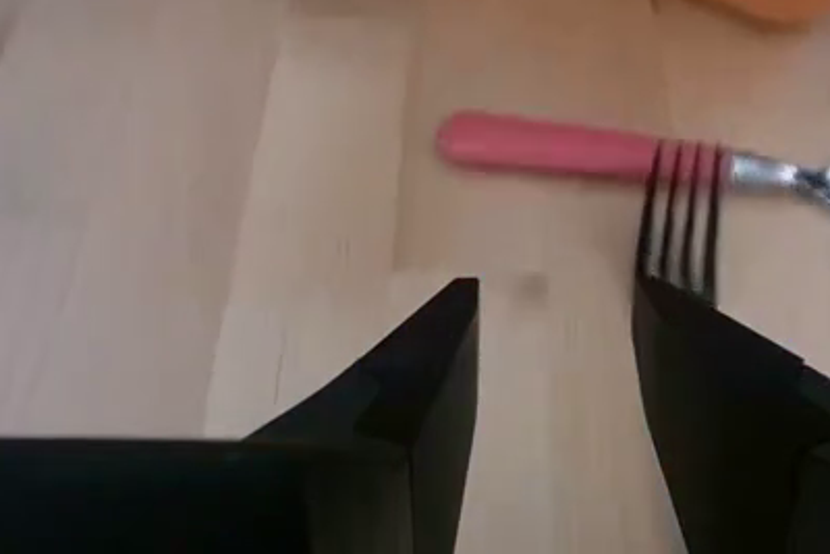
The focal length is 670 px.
Prompt: Relative to the hand, does the red-handled fork at (735, 167) fall on the left or right? Answer in a sentence.
Response: For alignment with the red-handled fork at (735, 167), the direction of travel is right.

Prompt: what's the forward distance to the red-handled fork at (735, 167) from the fingertips along the gripper's pointing direction
Answer in a sentence.
Response: The approach depth from the fingertips to the red-handled fork at (735, 167) is about 117mm.

